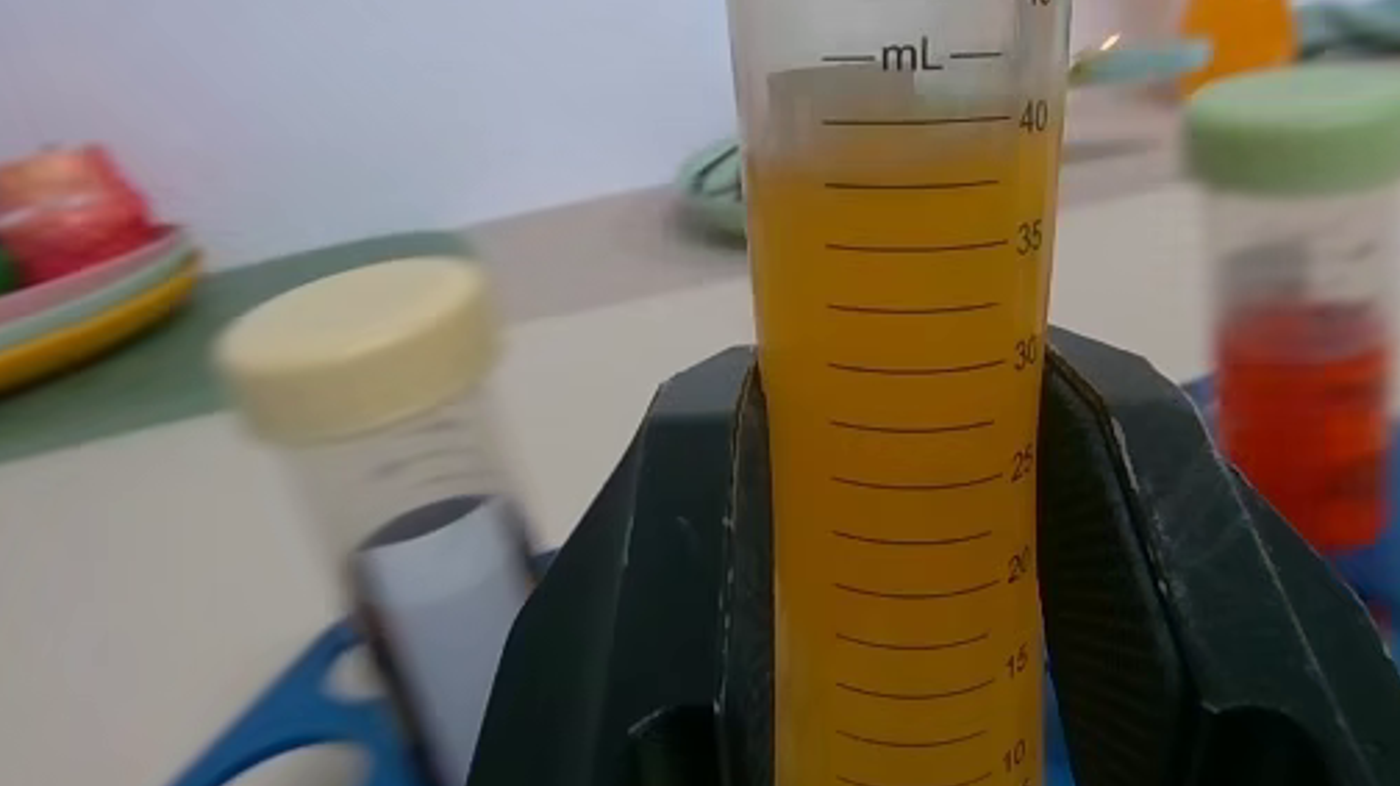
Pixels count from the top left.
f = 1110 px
required jaw opening for the cream cap at pixel (362, 348): 1.3 in
